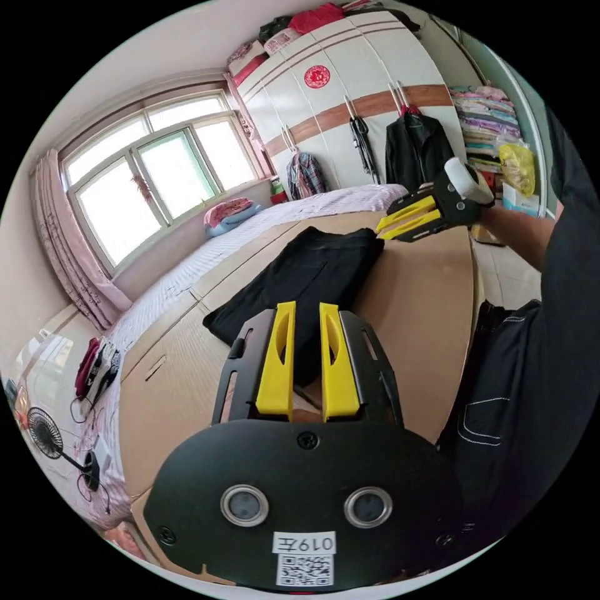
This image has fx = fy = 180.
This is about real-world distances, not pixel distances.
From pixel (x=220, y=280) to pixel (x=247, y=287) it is forty-one centimetres.
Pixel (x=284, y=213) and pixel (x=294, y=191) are one hundred forty-nine centimetres apart.
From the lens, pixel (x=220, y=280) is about eighty-six centimetres away.
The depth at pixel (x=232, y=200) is two hundred thirty-four centimetres.
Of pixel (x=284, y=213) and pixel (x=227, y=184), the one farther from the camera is pixel (x=227, y=184).
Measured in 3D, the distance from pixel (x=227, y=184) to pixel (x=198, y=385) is three hundred eighty-five centimetres.
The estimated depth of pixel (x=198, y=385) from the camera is thirty-nine centimetres.
